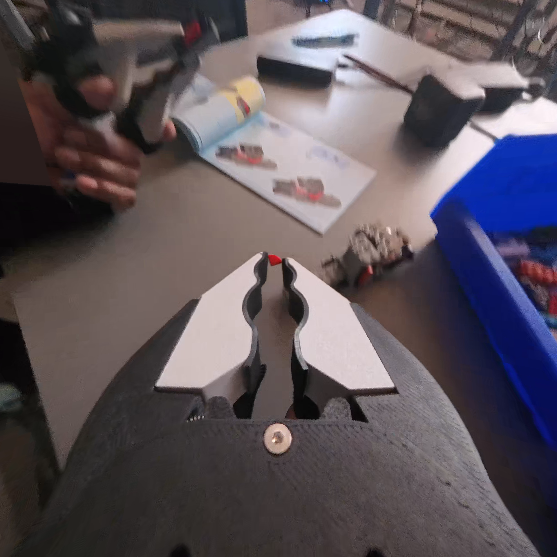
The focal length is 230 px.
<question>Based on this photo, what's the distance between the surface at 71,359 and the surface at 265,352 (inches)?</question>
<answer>Looks like 6.0 in.</answer>
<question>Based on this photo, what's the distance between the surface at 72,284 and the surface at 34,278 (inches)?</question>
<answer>Looks like 1.5 in.</answer>
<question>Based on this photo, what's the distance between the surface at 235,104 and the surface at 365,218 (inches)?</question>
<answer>Looks like 8.7 in.</answer>
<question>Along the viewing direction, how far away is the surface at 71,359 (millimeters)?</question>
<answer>185 mm from the camera.</answer>
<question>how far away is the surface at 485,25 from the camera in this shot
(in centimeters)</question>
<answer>250.1 cm.</answer>
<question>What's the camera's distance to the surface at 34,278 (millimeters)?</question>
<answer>It's about 216 mm away.</answer>
